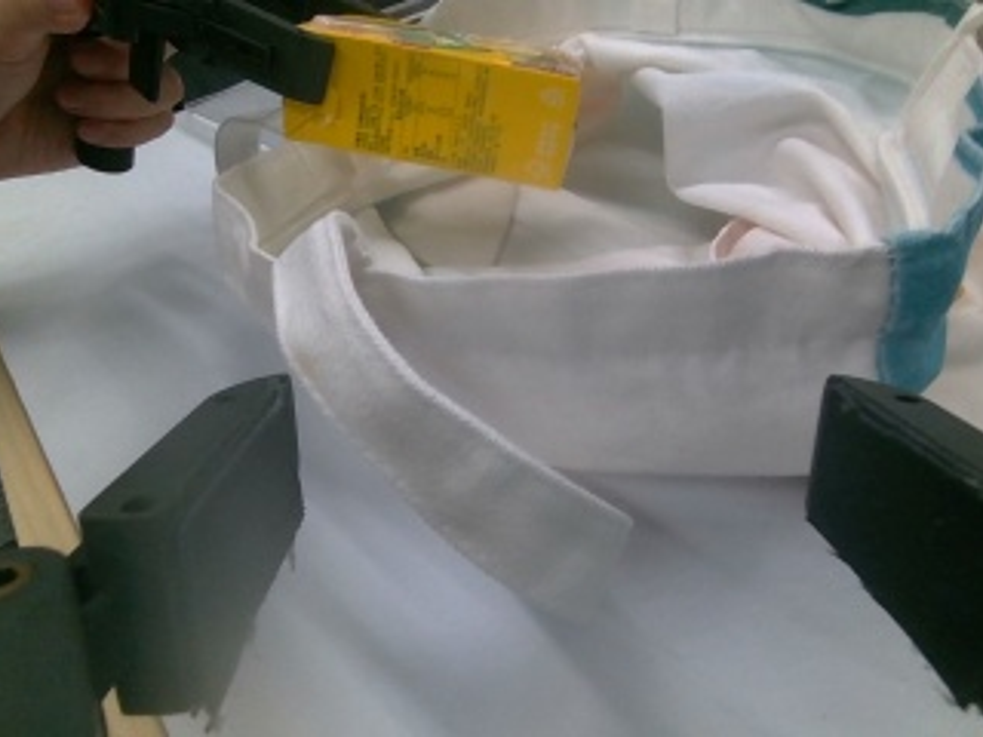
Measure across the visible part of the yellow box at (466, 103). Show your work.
Physical size ≈ 9.1 cm
Edge pixels: (332, 78), (574, 123)
Size in the image = sqrt((574 - 332)^2 + (123 - 78)^2) = 246 px
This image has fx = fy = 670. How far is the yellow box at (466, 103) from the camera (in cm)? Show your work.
Distance = focal length * physical size / size in the image = 670 * 9.1 / 246 = 24.8 cm
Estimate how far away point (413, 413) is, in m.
0.124
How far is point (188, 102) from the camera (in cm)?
54.7
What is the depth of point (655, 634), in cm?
16.8
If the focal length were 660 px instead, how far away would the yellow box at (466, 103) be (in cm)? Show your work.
Distance = focal length * physical size / size in the image = 660 * 9.1 / 246 = 24.4 cm
